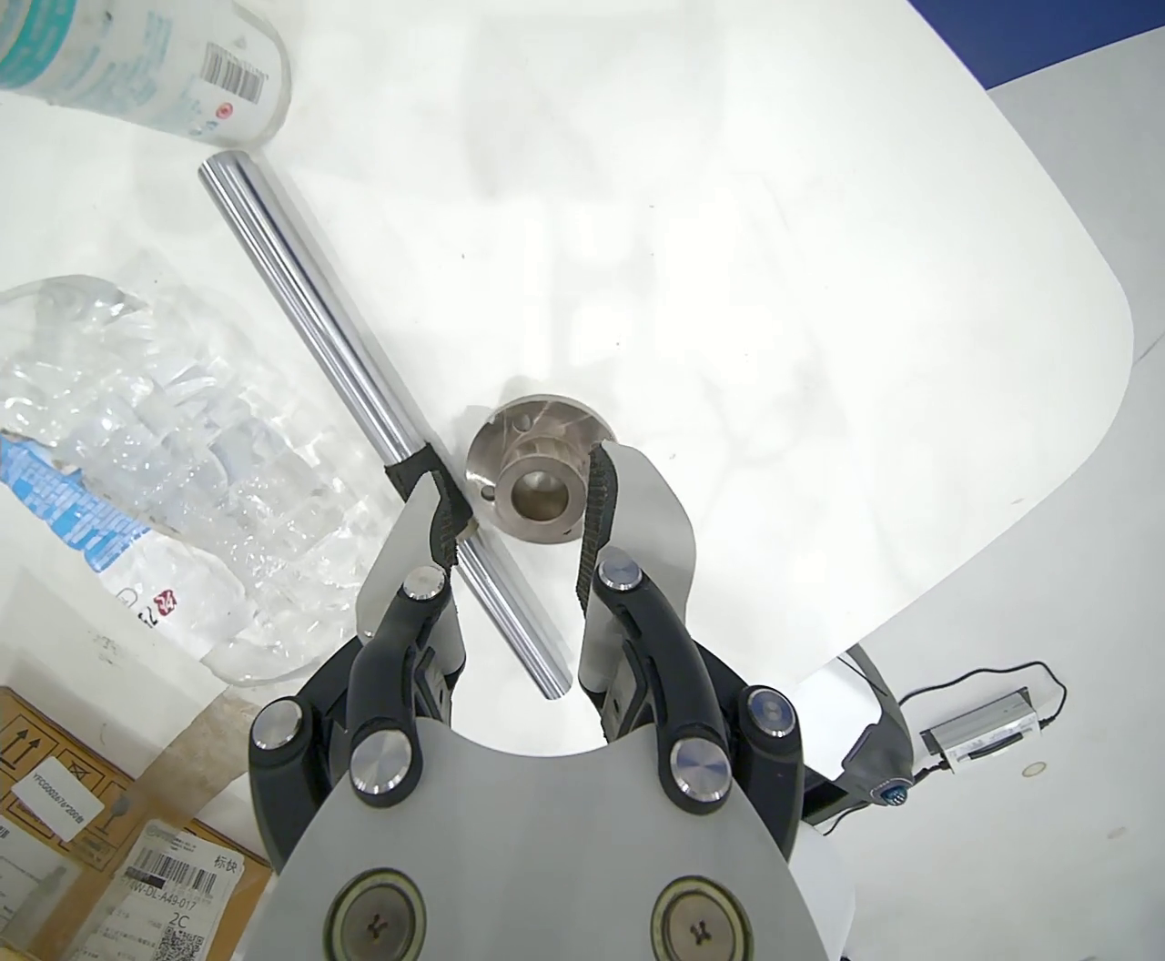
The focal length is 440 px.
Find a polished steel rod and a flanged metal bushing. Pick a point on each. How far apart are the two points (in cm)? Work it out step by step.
Polished steel rod: at (232, 178), depth ≈ 12.1 cm
Flanged metal bushing: at (528, 465), depth ≈ 13.8 cm
Gap across the image ≈ 12.0 cm
Depth gap = 13.8 − 12.1 = 1.7 cm
Total distance = √(gap across the image² + depth gap²) = √(12.0² + 1.7²) = 12.1 cm
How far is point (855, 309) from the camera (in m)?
0.134
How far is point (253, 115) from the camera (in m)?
0.117
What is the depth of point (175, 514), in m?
0.132
